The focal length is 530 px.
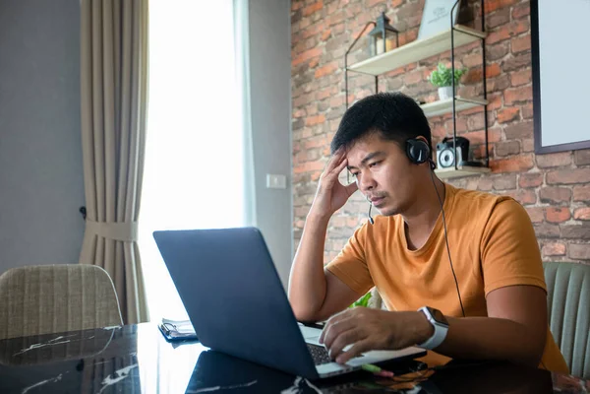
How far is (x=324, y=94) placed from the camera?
3.55 meters

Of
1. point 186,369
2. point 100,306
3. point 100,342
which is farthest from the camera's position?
point 100,306

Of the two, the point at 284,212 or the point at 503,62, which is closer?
the point at 503,62

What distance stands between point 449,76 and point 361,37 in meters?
0.88

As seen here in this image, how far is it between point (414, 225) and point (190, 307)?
684 mm

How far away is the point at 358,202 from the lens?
127 inches

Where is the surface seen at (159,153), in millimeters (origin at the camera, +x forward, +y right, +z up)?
(3240, -833, 269)

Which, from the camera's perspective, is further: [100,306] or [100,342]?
[100,306]

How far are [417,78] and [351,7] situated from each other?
2.55 ft

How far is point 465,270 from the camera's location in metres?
1.26

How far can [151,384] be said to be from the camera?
83 cm

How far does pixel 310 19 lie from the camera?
3.72 meters

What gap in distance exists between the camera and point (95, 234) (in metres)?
2.89

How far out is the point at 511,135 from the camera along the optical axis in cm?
242

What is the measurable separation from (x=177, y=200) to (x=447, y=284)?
2.28 m

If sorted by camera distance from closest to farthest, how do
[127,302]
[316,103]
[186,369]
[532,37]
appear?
[186,369] < [532,37] < [127,302] < [316,103]

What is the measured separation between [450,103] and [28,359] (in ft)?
7.00

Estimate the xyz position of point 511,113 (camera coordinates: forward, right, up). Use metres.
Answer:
(2.42, 1.00, 0.38)

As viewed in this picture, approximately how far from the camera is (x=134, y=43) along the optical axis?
119 inches

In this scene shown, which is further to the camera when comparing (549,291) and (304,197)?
(304,197)

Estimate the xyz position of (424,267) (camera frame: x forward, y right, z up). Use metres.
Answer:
(1.34, 0.33, -0.18)

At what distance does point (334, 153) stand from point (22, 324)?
1126 millimetres

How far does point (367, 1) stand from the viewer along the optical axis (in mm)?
3246
